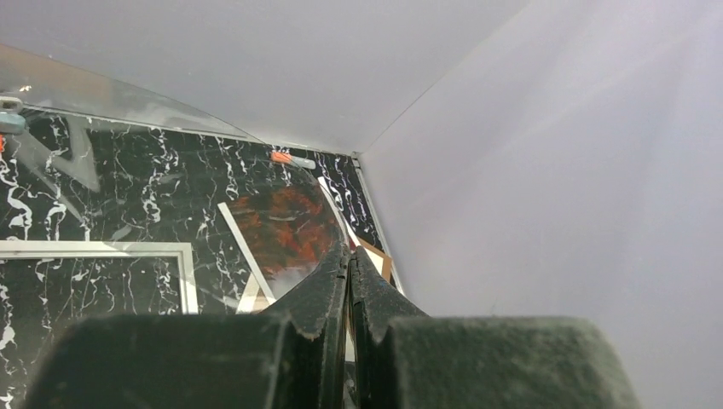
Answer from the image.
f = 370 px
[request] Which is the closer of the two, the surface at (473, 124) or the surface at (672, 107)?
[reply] Between the surface at (473, 124) and the surface at (672, 107), the lens is nearest to the surface at (672, 107).
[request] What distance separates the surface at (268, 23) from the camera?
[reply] The surface at (268, 23) has a depth from the camera of 61.6cm.
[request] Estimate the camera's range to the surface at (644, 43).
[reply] The distance between the camera and the surface at (644, 43) comes out to 61.2cm.
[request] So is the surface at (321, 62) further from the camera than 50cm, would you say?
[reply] yes
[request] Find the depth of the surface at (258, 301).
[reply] From the viewpoint of this photo, the surface at (258, 301) is 67.5cm away.
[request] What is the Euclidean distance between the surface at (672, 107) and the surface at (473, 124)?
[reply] Going straight from the surface at (672, 107) to the surface at (473, 124) covers 35.0cm.
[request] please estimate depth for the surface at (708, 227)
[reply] The camera sees the surface at (708, 227) at a depth of 55.5cm.
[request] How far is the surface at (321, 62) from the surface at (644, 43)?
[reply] The estimated distance from the surface at (644, 43) to the surface at (321, 62) is 56.9cm.
